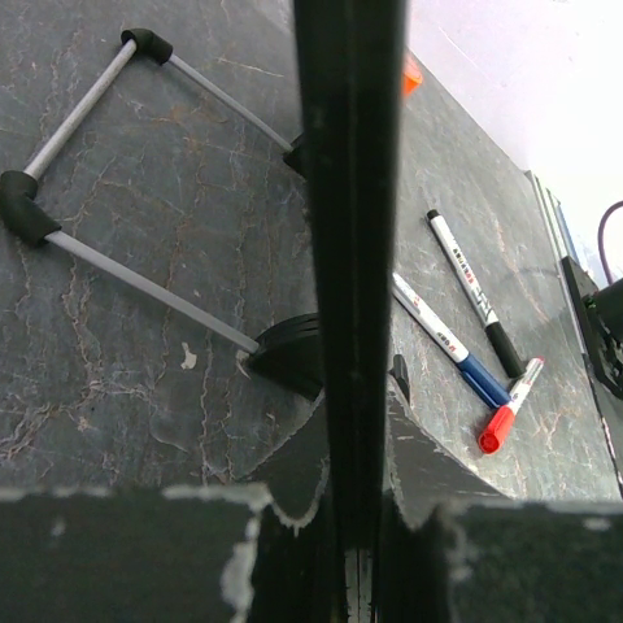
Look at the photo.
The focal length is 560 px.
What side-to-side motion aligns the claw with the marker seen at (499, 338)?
My estimate is 0.095 m to the right.
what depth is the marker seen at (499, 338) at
About 0.398 m.
